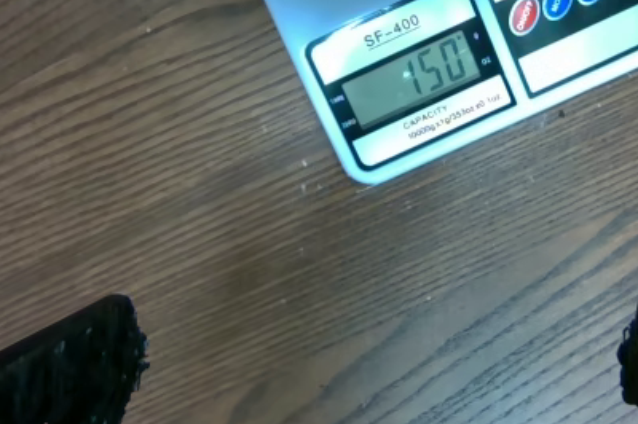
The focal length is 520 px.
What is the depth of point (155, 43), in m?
0.221
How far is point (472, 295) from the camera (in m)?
0.228
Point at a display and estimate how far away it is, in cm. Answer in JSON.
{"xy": [421, 75], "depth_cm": 20.5}
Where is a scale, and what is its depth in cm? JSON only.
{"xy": [453, 27], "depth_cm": 20.3}
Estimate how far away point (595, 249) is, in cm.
22.7
